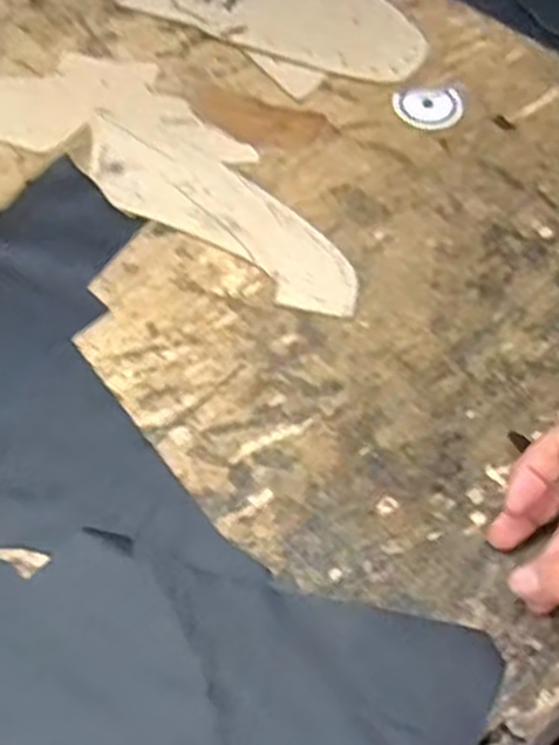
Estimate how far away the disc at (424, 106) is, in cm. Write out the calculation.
Opposite edges: (394, 111), (465, 107)
True size ≈ 4.2 cm
Size in pixels = √((465 − 394)² + (111 − 107)²) = 71 px
Focal length ≈ 900 px
Depth = focal length × true size ÷ size in pixels = 900 × 4.2 ÷ 71 = 53.2 cm
